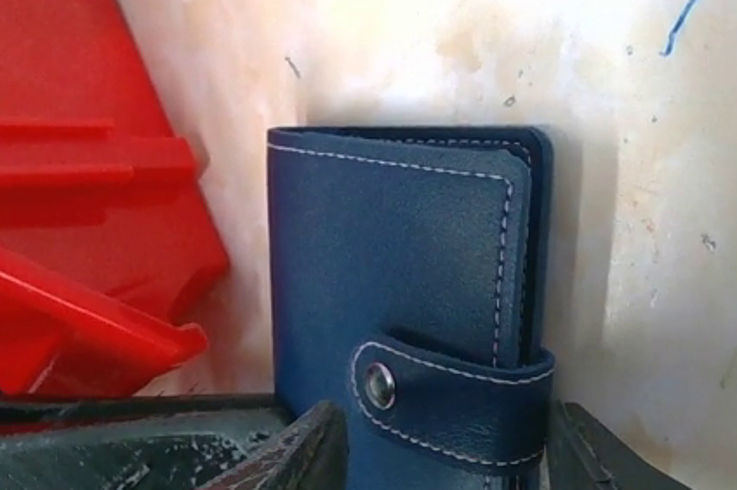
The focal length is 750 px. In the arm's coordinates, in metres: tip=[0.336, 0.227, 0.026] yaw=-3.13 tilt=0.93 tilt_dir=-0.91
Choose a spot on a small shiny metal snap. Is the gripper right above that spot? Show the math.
Small shiny metal snap: pixel (376, 377)
Where the gripper would land: (451, 415)
Error right in the image ≈ -0.018 m
Error up in the image ≈ 0.005 m
Image right, in the arm's axes = (cos(yaw), sin(yaw)) = (cos(-3.13), sin(-3.13)) = (-1.000, -0.012)
Image up, in the arm's axes = (-sin(yaw), cos(yaw)) = (0.012, -1.000)
Move = error right · image right + error up · image up = -0.018 · (-1.000, -0.012) + 0.005 · (0.012, -1.000) = (0.018, -0.005) m
Target = tip + move = (0.336, 0.227) + (0.018, -0.005) = (0.354, 0.222) m
Length of the move = √(0.018² + (-0.005)²) = 0.019 m
Lined up (within 0.02 m)? 0.019 < 0.02, so yes
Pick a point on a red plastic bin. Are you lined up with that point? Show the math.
Red plastic bin: pixel (23, 254)
Where the gripper would land: (451, 415)
Error right in the image ≈ -0.096 m
Error up in the image ≈ 0.028 m
Image right, in the arm's axes = (cos(yaw), sin(yaw)) = (cos(-3.13), sin(-3.13)) = (-1.000, -0.012)
Image up, in the arm's axes = (-sin(yaw), cos(yaw)) = (0.012, -1.000)
Move = error right · image right + error up · image up = -0.096 · (-1.000, -0.012) + 0.028 · (0.012, -1.000) = (0.096, -0.027) m
Target = tip + move = (0.336, 0.227) + (0.096, -0.027) = (0.432, 0.200) m
Length of the move = √(0.096² + (-0.027)²) = 0.100 m
Lined up (within 0.02 m)? 0.100 ≥ 0.02, so no
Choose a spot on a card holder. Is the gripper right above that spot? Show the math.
Card holder: pixel (407, 207)
Where the gripper would land: (451, 415)
Error right in the image ≈ -0.012 m
Error up in the image ≈ 0.040 m
Image right, in the arm's axes = (cos(yaw), sin(yaw)) = (cos(-3.13), sin(-3.13)) = (-1.000, -0.012)
Image up, in the arm's axes = (-sin(yaw), cos(yaw)) = (0.012, -1.000)
Move = error right · image right + error up · image up = -0.012 · (-1.000, -0.012) + 0.040 · (0.012, -1.000) = (0.012, -0.040) m
Target = tip + move = (0.336, 0.227) + (0.012, -0.040) = (0.348, 0.187) m
Length of the move = √(0.012² + (-0.040)²) = 0.042 m
Lined up (within 0.02 m)? 0.042 ≥ 0.02, so no
